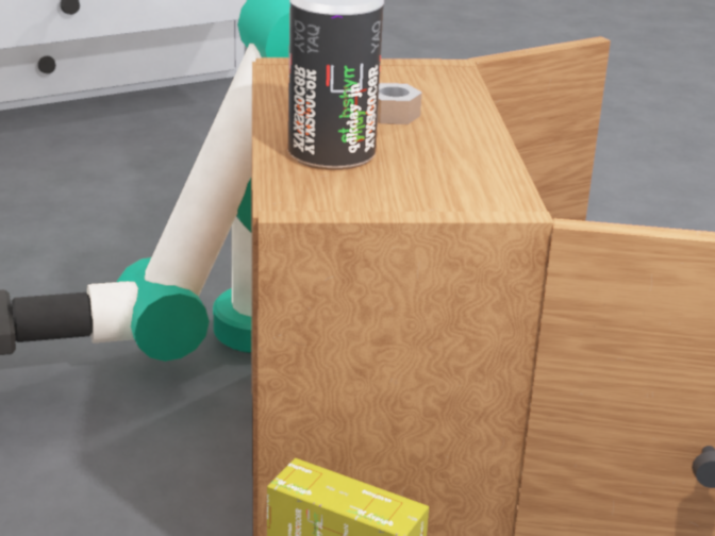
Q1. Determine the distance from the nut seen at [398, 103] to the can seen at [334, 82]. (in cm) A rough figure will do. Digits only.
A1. 12

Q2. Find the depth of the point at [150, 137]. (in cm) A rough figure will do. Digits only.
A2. 183

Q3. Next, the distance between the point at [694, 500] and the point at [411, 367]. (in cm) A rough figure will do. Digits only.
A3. 24

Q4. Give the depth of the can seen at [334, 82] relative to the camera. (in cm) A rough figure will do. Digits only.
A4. 88

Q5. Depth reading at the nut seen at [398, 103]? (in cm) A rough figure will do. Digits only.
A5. 99

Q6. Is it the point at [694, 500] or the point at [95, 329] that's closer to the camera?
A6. point at [694, 500]

